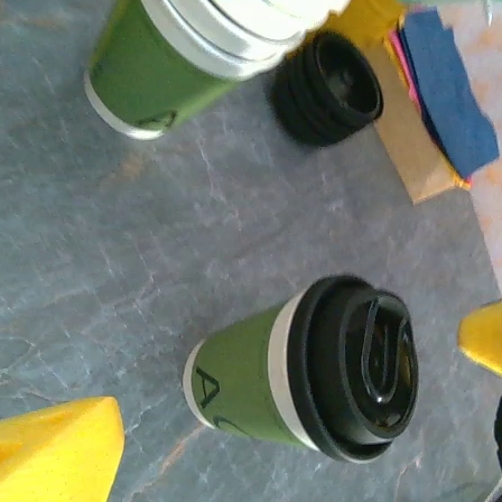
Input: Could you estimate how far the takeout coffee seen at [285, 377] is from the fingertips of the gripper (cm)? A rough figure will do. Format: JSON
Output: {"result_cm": 10}
